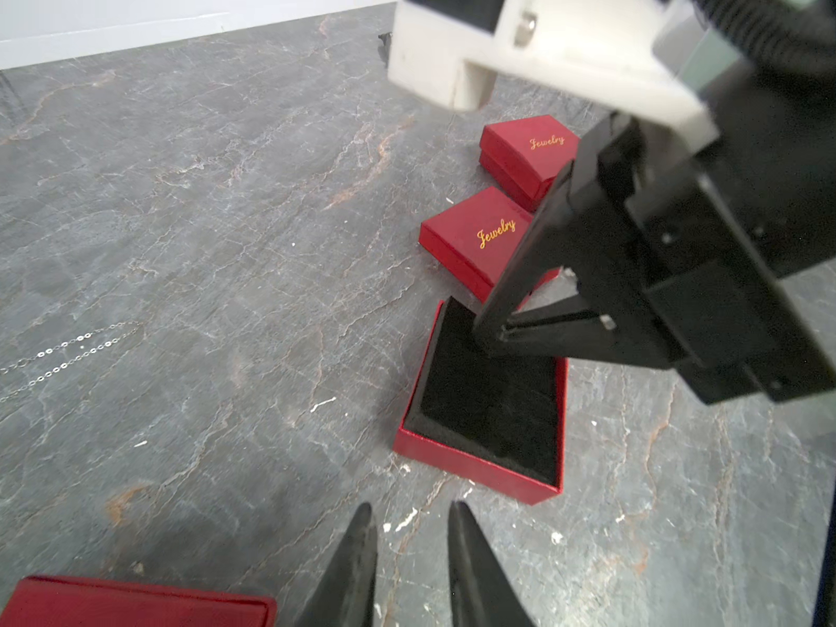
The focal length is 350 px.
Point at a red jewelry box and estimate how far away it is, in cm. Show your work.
Position in the image: (489, 435)
Opposite edges: (418, 373), (563, 429)
Span in the image = √((563 − 418)² + (429 − 373)²) = 155 px
Real span ≈ 7.7 cm
Depth = focal length × real span ÷ span in the image = 350 × 7.7 ÷ 155 = 17.4 cm
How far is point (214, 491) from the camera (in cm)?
17.3
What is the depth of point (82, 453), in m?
0.175
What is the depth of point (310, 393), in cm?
20.7
